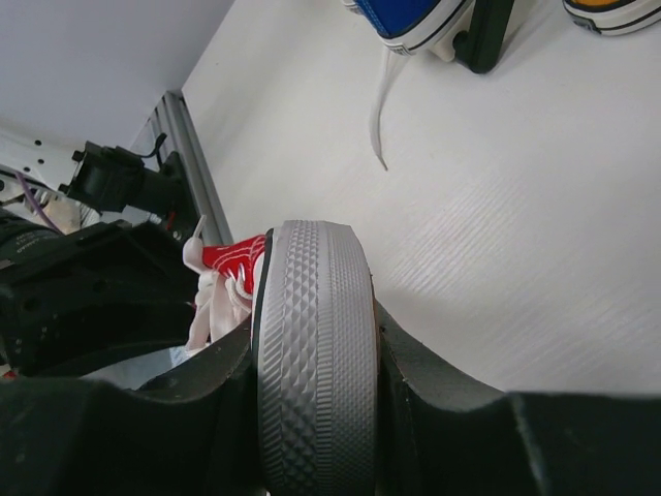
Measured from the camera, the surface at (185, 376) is 7.6 cm away.
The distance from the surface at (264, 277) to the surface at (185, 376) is 3.1 cm.
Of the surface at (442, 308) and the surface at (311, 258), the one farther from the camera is the surface at (442, 308).
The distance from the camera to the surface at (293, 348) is 8.6 cm.
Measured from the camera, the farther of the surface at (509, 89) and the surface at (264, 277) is the surface at (509, 89).
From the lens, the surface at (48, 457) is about 3.1 cm away.
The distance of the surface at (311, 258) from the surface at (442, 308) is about 20.7 cm.
